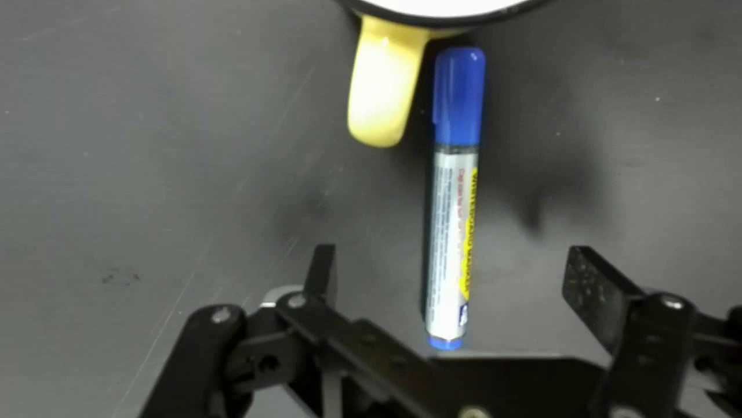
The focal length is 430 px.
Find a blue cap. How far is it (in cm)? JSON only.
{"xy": [459, 61], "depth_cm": 15.3}
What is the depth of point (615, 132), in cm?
17.5
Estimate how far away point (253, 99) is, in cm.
18.0
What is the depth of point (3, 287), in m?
0.215
